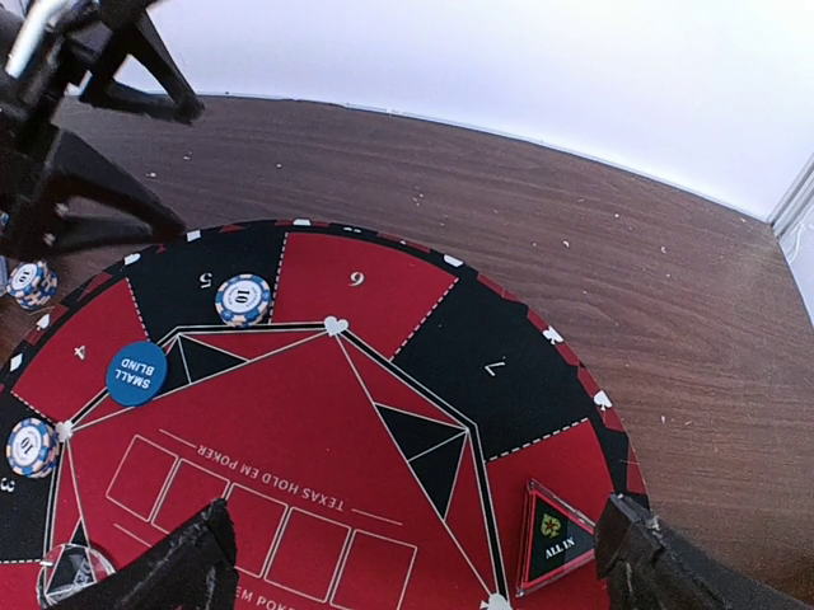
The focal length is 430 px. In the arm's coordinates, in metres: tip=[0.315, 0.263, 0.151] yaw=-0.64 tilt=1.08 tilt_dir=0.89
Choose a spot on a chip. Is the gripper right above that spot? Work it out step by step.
Chip: pixel (244, 295)
Where the gripper would land: (401, 564)
Offset right in the picture ≈ -0.112 m
Offset up in the picture ≈ 0.167 m
Picture right, in the arm's axes = (cos(yaw), sin(yaw)) = (cos(-0.64), sin(-0.64)) = (0.802, -0.597)
Picture up, in the arm's axes = (-sin(yaw), cos(yaw)) = (0.597, 0.802)
Move = offset right × picture right + offset up × picture up = -0.112 × (0.802, -0.597) + 0.167 × (0.597, 0.802) = (0.010, 0.201) m
New position = tip + move = (0.315, 0.263) + (0.010, 0.201) = (0.325, 0.464) m
Length of the move = √(0.010² + 0.201²) = 0.201 m
Lined up (within 0.02 m)? 0.201 ≥ 0.02, so no
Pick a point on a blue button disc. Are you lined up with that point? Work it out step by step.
Blue button disc: pixel (136, 371)
Where the gripper would land: (401, 564)
Offset right in the picture ≈ -0.180 m
Offset up in the picture ≈ 0.103 m
Picture right, in the arm's axes = (cos(yaw), sin(yaw)) = (cos(-0.64), sin(-0.64)) = (0.802, -0.597)
Picture up, in the arm's axes = (-sin(yaw), cos(yaw)) = (0.597, 0.802)
Move = offset right × picture right + offset up × picture up = -0.180 × (0.802, -0.597) + 0.103 × (0.597, 0.802) = (-0.083, 0.190) m
New position = tip + move = (0.315, 0.263) + (-0.083, 0.190) = (0.232, 0.453) m
Length of the move = √((-0.083)² + 0.190²) = 0.207 m
Lined up (within 0.02 m)? 0.207 ≥ 0.02, so no
